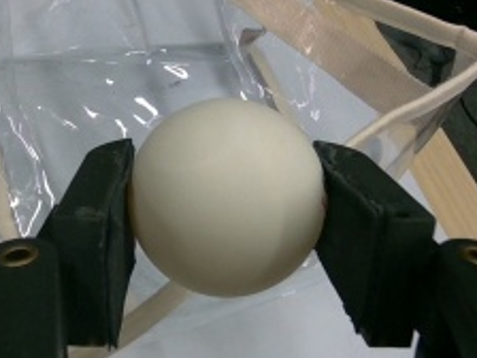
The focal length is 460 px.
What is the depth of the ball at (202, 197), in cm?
8.8
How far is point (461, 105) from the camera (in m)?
1.464
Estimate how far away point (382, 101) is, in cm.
24.3
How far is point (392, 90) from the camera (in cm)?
23.8
